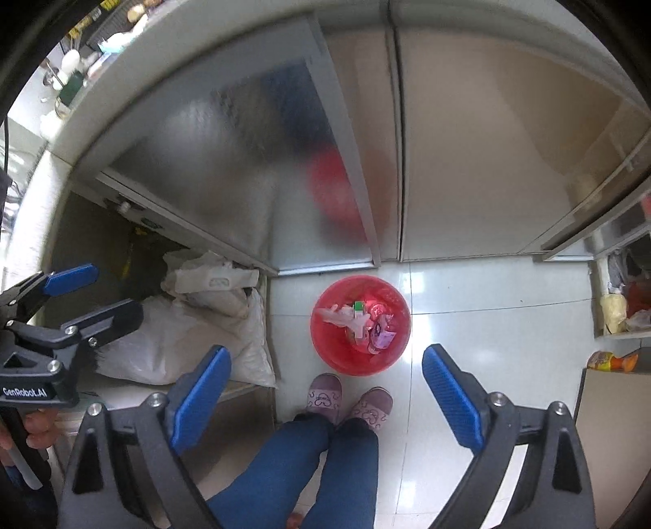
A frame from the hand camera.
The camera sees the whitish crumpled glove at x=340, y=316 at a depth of 65.6 centimetres.
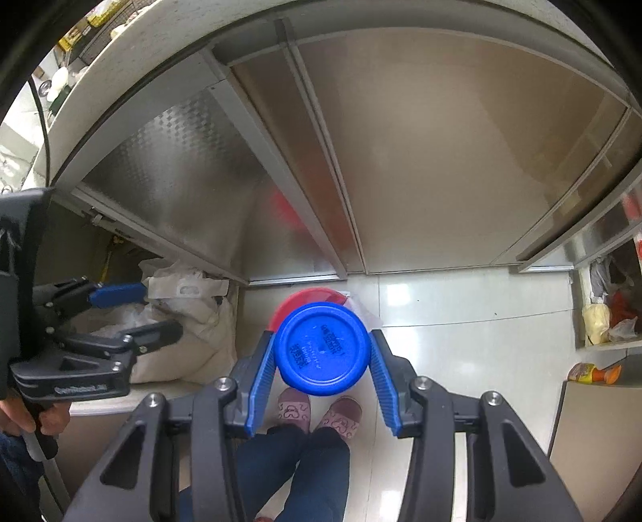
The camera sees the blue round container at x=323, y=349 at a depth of 10.4 centimetres.
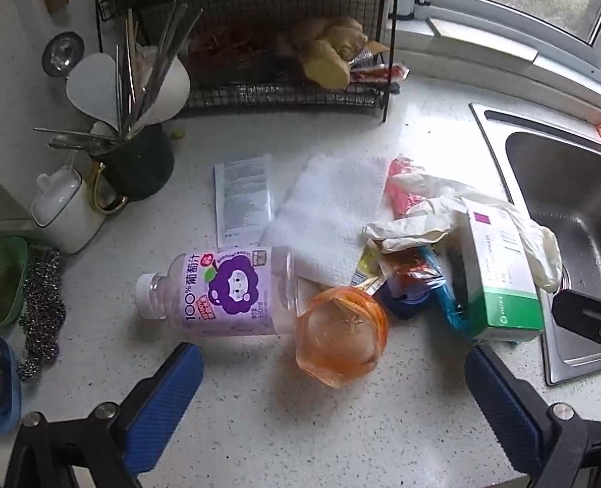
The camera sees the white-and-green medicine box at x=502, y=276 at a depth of 19.0 centimetres.
